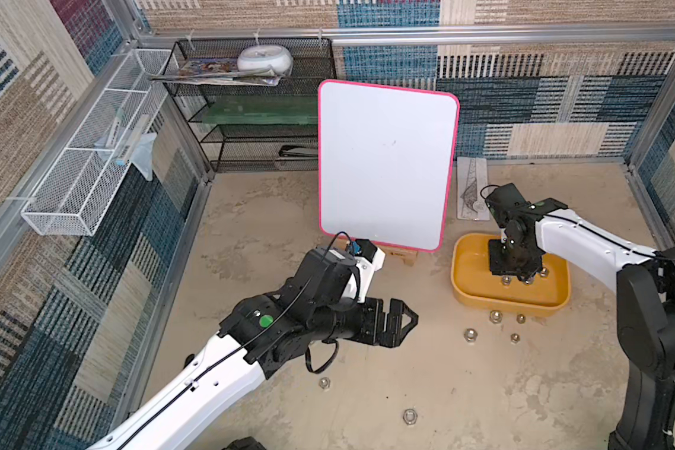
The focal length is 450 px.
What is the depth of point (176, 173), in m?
1.134
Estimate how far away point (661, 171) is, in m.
1.156
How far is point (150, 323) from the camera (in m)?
1.001
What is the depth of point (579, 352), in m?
0.902
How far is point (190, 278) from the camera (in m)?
1.017
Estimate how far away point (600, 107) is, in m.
1.147
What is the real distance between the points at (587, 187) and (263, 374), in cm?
97.6
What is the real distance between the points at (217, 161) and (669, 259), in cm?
100.0
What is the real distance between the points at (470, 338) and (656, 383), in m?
0.407
